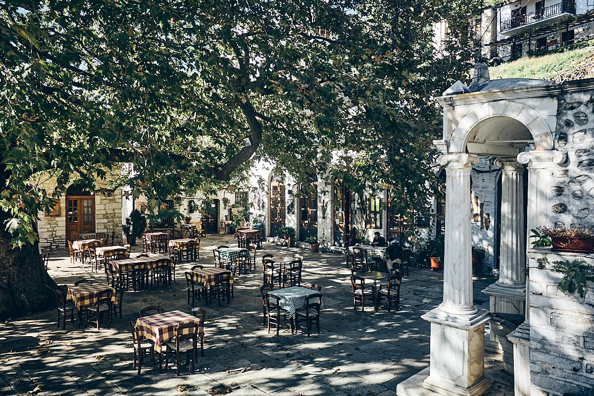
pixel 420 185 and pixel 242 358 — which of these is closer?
pixel 242 358

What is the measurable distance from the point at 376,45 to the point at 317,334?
7571 mm

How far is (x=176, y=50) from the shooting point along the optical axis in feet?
31.8

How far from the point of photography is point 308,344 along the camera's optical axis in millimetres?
8969

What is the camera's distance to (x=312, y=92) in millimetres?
9742

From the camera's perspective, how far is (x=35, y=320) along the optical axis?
10.7 meters

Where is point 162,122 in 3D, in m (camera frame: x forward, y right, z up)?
(9.68, -3.04, 1.71)

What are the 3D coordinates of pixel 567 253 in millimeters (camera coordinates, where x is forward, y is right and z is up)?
(5027, 3172, -654)

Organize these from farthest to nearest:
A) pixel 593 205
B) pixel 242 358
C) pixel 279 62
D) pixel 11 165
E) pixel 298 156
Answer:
pixel 298 156, pixel 279 62, pixel 242 358, pixel 11 165, pixel 593 205

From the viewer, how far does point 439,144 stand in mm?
6484

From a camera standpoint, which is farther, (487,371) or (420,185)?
(420,185)

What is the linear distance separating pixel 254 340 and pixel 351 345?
2070mm

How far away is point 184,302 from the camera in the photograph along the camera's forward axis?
1224 cm

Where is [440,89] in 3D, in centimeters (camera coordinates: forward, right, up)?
(1250, 419, 316)

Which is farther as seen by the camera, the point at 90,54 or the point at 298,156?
the point at 298,156

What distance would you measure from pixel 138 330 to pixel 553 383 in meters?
6.47

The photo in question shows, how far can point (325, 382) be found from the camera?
23.2ft

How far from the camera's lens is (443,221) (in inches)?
708

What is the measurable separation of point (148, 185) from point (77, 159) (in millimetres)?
1623

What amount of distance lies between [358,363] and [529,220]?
13.0ft

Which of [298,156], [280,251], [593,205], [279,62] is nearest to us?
[593,205]

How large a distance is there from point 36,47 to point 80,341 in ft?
19.8

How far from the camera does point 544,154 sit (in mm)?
5520
